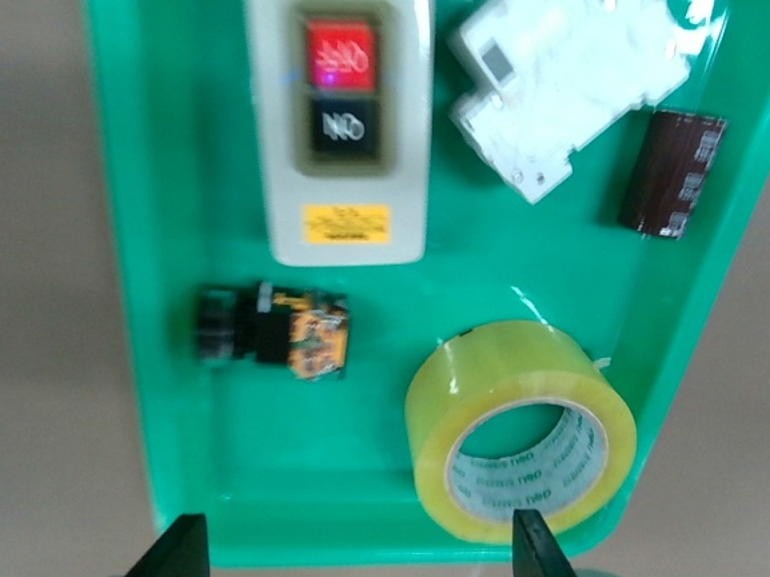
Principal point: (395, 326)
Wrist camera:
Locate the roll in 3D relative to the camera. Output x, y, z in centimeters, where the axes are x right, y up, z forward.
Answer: (5.1, -1.8, 23.8)
